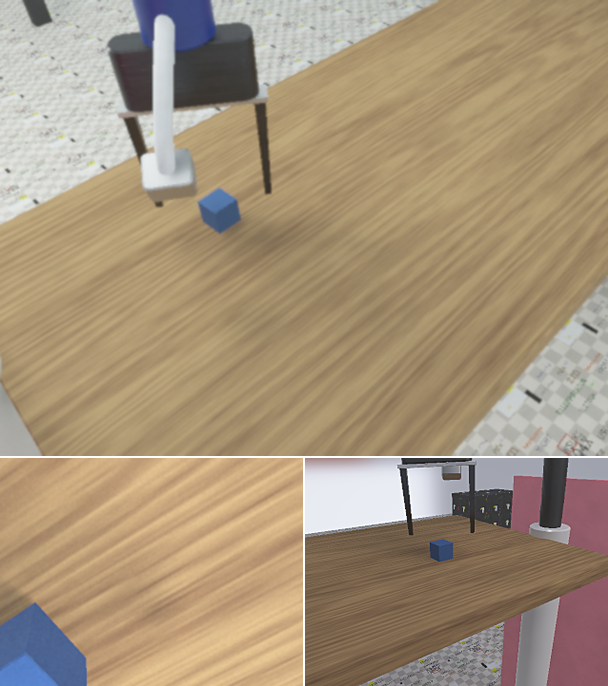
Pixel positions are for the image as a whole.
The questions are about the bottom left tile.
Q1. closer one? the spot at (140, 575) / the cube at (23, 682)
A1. the cube at (23, 682)

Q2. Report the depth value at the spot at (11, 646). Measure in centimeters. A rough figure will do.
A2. 13cm

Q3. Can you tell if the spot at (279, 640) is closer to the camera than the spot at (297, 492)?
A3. no

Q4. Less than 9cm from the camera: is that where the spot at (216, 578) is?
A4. no

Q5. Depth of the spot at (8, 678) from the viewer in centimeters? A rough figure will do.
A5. 12cm

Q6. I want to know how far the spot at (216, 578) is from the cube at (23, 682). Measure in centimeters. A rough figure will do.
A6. 7cm

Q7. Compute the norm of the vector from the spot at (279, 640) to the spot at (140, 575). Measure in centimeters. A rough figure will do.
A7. 6cm

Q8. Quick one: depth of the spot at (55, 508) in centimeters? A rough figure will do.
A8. 13cm

